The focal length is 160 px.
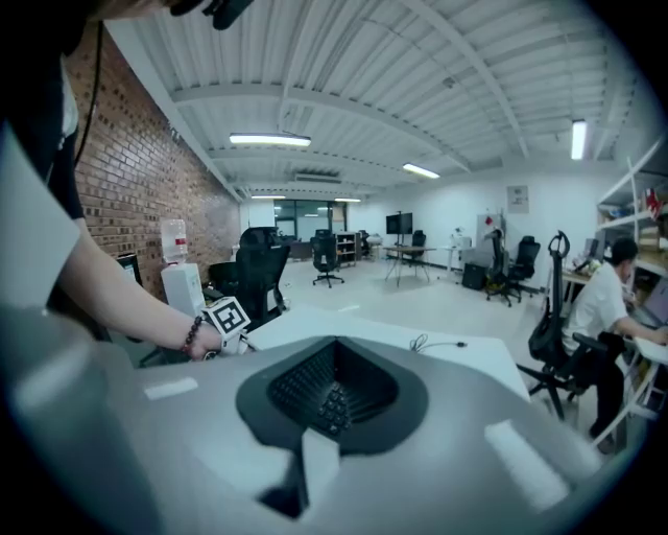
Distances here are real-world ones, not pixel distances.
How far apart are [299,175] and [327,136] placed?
1.634 metres

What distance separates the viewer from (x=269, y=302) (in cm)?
113.5

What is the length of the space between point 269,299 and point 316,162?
3.208 metres

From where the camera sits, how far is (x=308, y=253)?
4.952 metres

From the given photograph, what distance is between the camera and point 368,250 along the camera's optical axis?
5.402 m

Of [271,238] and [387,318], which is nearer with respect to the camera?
[271,238]

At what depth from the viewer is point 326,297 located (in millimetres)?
2499

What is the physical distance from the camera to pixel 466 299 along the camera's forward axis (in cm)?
203.9

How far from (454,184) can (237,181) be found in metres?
5.649

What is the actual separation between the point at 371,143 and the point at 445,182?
7.702 ft

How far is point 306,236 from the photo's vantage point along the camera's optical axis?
4.694m

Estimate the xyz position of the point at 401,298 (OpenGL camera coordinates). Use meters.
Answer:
(1.016, -0.603, -2.335)

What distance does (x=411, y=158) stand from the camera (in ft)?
10.129

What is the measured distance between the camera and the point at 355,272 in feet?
12.610

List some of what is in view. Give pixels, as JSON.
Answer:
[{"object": "brick wall", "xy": [136, 178]}]

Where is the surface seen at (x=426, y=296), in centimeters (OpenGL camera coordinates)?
(145.8, -58.9, -232.3)

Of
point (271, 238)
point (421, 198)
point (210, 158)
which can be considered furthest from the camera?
point (421, 198)

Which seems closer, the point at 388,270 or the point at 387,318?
the point at 387,318
